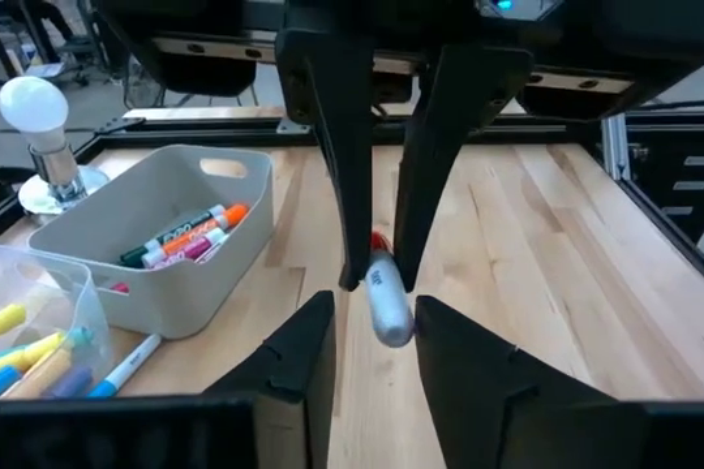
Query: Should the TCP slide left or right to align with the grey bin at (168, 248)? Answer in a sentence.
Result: The side of the gripper that the grey bin at (168, 248) is on is the left.
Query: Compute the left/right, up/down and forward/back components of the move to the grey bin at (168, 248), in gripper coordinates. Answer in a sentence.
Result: In the end effector's own frame, reaching the grey bin at (168, 248) takes a move of 18.2 cm to the left, 9.6 cm down and 29.0 cm forward.
